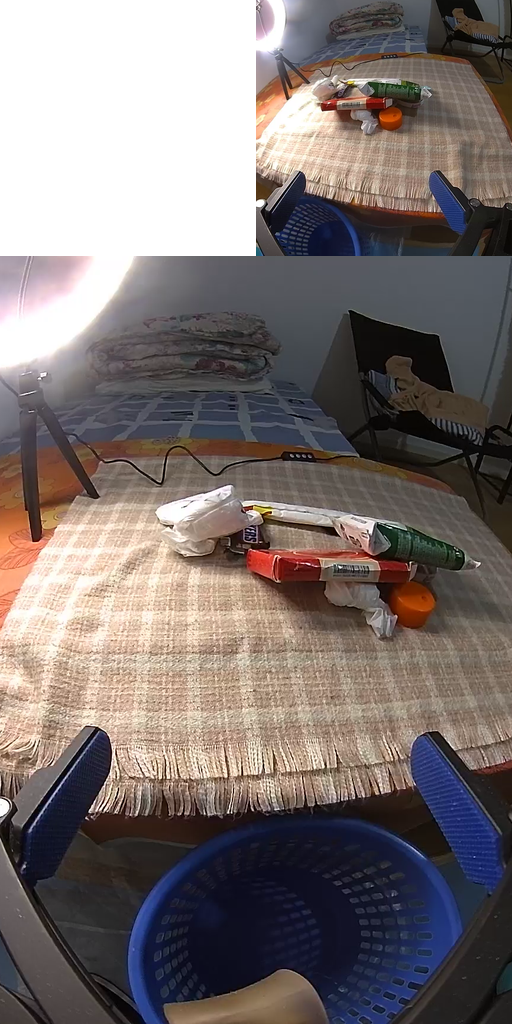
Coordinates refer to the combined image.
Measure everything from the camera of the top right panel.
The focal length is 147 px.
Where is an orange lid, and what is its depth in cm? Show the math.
Pixel: (391, 119)
Opposite edges: (378, 118), (402, 118)
Size in the image = 402 − 378 = 24 px
Real size ≈ 4.7 cm
Depth = focal length × real size / size in the image = 147 × 4.7 / 24 = 28.8 cm
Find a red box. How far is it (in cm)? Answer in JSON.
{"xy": [356, 104], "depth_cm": 29.0}
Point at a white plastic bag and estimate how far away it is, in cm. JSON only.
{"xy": [323, 87], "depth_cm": 36.5}
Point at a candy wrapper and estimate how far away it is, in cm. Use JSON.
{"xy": [342, 92], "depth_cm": 40.2}
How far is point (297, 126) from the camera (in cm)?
35.8
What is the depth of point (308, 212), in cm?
32.5
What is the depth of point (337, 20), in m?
1.13
